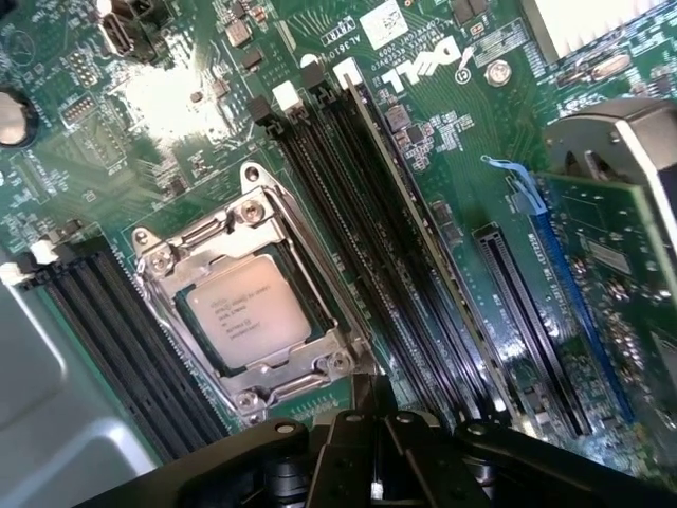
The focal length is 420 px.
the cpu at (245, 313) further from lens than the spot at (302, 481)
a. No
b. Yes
b.
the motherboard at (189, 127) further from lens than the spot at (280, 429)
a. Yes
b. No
a.
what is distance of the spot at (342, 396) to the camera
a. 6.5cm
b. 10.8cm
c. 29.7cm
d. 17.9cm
d.
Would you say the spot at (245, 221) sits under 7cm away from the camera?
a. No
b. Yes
a.
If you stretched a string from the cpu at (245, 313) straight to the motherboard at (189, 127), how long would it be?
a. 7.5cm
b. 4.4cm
a.
